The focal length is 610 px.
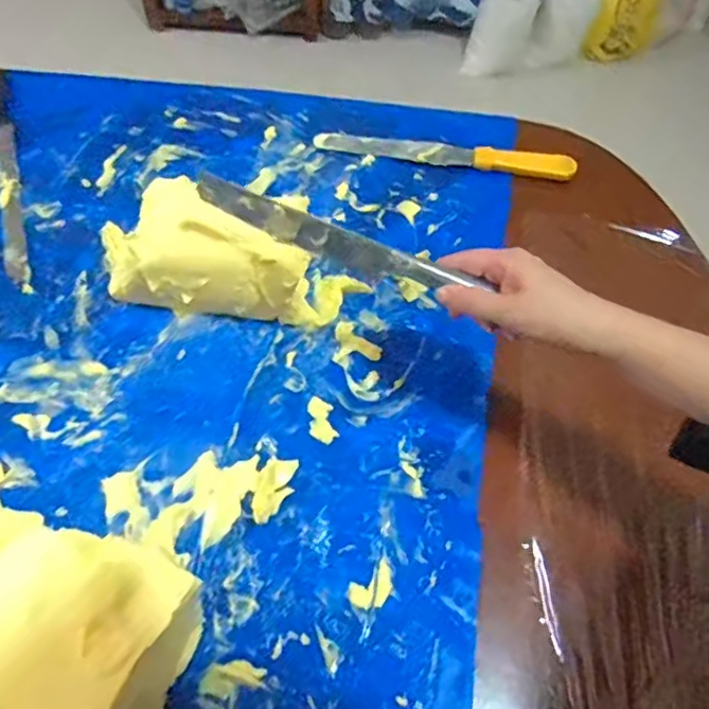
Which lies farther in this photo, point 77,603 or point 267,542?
point 267,542

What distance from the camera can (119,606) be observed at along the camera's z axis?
40.4 centimetres

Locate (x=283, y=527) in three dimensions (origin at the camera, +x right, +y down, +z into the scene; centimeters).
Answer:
(-5.8, 14.3, 51.9)

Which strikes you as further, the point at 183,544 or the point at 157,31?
the point at 157,31

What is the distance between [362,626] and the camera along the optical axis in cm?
48.5

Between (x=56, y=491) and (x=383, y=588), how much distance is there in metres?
0.28

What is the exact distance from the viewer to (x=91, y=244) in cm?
67.1

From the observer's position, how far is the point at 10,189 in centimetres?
69.7

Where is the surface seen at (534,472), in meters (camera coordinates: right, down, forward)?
(0.166, 0.108, 0.564)

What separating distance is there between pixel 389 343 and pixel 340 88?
187.1 centimetres

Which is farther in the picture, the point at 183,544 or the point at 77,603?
the point at 183,544

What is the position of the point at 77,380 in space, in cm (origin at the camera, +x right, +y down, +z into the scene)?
(-25.6, 2.4, 58.3)

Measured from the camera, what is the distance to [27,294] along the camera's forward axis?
24.86 inches

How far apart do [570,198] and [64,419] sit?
24.17 inches

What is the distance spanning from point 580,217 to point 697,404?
40.5cm

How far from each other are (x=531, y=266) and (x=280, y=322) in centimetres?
27.3

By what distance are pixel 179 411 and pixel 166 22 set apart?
1995mm

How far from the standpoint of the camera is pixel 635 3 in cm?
199.9

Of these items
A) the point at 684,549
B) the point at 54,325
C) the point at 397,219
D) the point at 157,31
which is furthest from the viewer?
the point at 157,31

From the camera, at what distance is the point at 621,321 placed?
41.3 centimetres

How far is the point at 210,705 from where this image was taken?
455 mm

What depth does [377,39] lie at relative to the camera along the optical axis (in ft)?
6.92

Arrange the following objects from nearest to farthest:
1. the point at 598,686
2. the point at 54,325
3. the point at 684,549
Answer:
the point at 598,686
the point at 684,549
the point at 54,325
